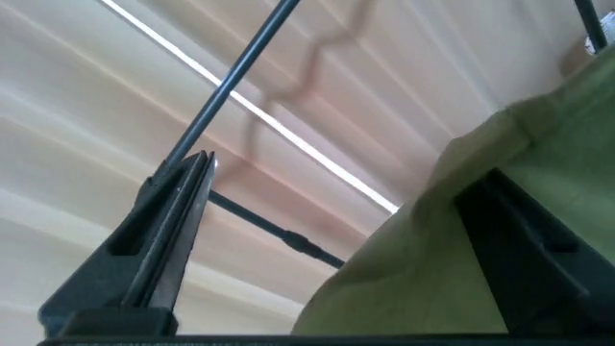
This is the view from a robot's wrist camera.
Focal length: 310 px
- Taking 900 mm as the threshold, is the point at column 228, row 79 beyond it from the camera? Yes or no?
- No
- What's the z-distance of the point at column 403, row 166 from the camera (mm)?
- Looks like 904 mm.
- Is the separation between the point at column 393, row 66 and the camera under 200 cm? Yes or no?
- Yes
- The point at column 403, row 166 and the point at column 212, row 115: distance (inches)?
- I get 23.4 in.
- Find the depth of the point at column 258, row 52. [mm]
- It's 473 mm away.
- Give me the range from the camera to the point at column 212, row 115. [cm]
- Maybe 49.1 cm.
